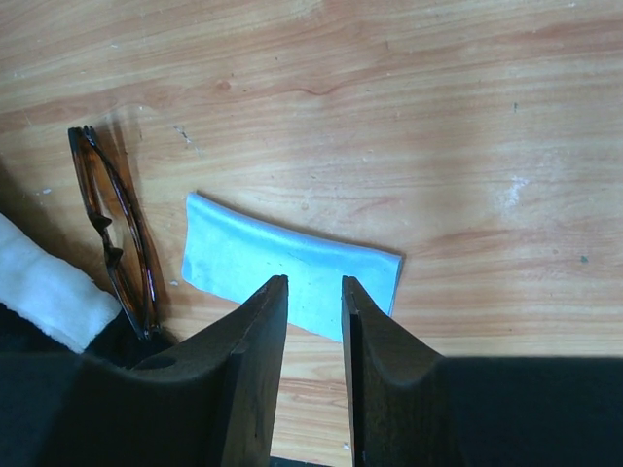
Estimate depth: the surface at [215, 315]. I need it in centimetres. 29.5 centimetres.
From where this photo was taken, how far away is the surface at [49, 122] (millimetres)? 304 millimetres.
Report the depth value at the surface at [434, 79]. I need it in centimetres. 20.2 centimetres.
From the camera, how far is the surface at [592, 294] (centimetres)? 20.0 centimetres.
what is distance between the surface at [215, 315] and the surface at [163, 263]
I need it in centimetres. 5.3 centimetres.
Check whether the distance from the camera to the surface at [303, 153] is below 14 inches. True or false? True.
